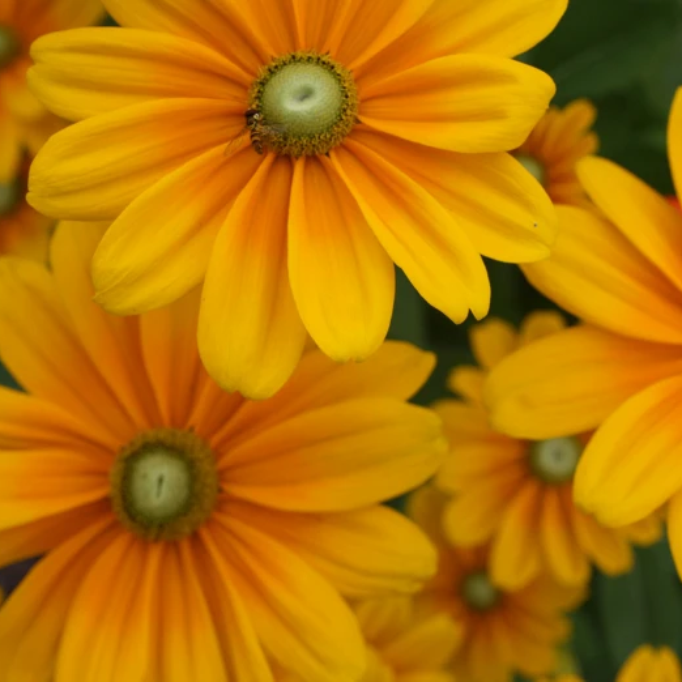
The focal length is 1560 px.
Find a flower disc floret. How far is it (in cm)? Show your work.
Location: (165, 484)
Endpoints: (139, 535), (191, 431)
Size in the image = sqrt((191 - 139)^2 + (535 - 431)^2) = 116 px
Physical size: about 2.3 cm
Distance = focal length * physical size / size in the image = 1560 * 2.3 / 116 = 30.9 cm
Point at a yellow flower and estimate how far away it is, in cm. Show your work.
Location: (521, 482)
Endpoints: (472, 328), (566, 582)
Size in the image = sqrt((566 - 472)^2 + (582 - 328)^2) = 271 px
Physical size: about 6.3 cm
Distance = focal length * physical size / size in the image = 1560 * 6.3 / 271 = 36.3 cm
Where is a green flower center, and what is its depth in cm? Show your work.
Location: (302, 105)
Endpoints: (250, 131), (354, 80)
Size in the image = sqrt((354 - 250)^2 + (131 - 80)^2) = 116 px
Physical size: about 2.1 cm
Distance = focal length * physical size / size in the image = 1560 * 2.1 / 116 = 28.2 cm
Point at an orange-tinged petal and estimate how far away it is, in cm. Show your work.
Location: (252, 292)
Endpoints: (244, 393), (265, 158)
Size in the image = sqrt((265 - 244)^2 + (393 - 158)^2) = 236 px
Physical size: about 4.1 cm
Distance = focal length * physical size / size in the image = 1560 * 4.1 / 236 = 27.1 cm
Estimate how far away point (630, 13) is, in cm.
38.3
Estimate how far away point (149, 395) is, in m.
0.312
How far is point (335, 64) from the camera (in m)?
0.280
